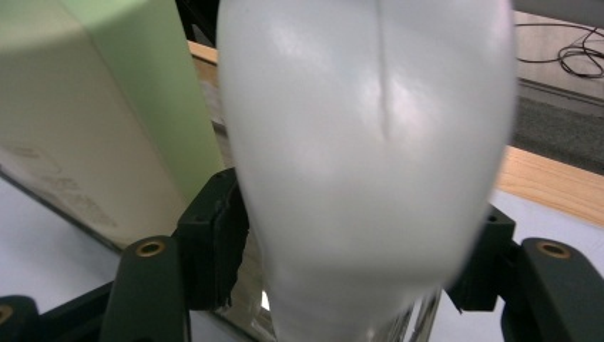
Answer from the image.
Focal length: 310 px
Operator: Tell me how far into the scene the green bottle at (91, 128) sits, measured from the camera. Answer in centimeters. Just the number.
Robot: 9.9
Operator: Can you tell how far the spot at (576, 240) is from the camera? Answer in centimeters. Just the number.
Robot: 24.0
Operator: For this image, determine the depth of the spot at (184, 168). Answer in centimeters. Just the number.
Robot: 13.4
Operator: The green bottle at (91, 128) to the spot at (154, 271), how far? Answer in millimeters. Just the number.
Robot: 64
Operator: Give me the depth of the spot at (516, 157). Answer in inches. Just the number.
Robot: 12.4
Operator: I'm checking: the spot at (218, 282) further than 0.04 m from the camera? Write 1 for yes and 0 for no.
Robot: 1
